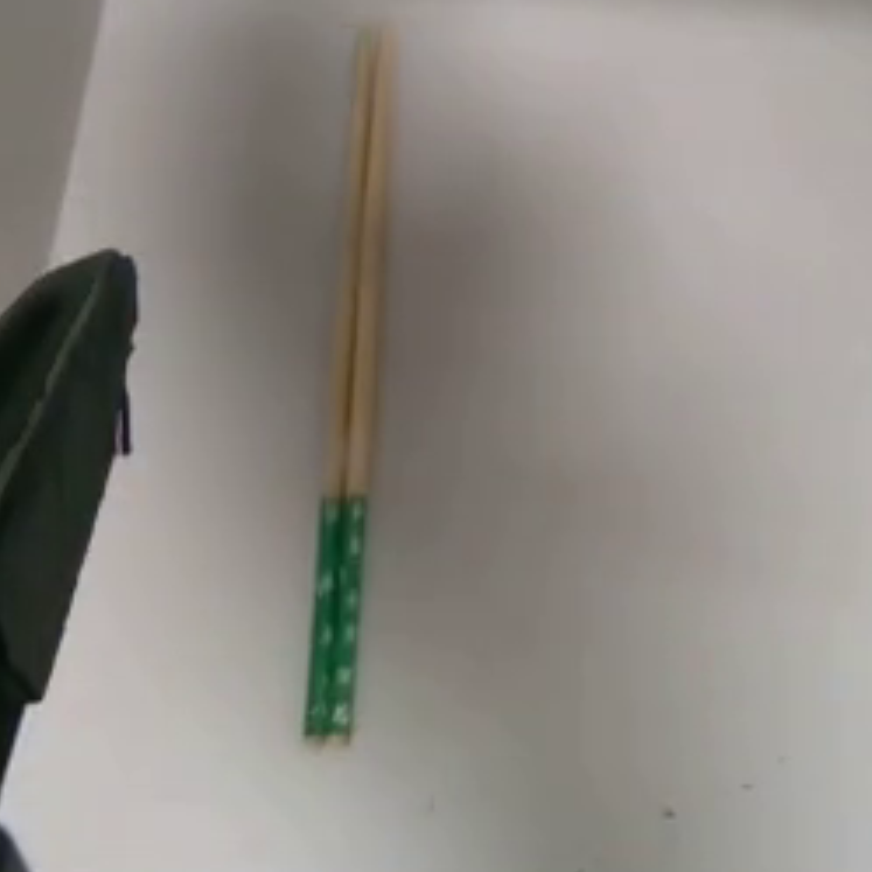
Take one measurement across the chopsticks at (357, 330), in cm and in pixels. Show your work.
Real span ≈ 23.9 cm
Opposite edges: (327, 741), (379, 32)
Span in pixels = sqrt((379 - 327)^2 + (741 - 32)^2) = 711 px
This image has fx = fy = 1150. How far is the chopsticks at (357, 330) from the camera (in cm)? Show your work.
Depth = focal length * real span / span in pixels = 1150 * 23.9 / 711 = 38.7 cm
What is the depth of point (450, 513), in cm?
36.0
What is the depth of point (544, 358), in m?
0.377
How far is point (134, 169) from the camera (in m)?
0.391
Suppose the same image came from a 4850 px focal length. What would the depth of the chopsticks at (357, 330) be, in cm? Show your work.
Depth = focal length * real span / span in pixels = 4850 * 23.9 / 711 = 163.0 cm
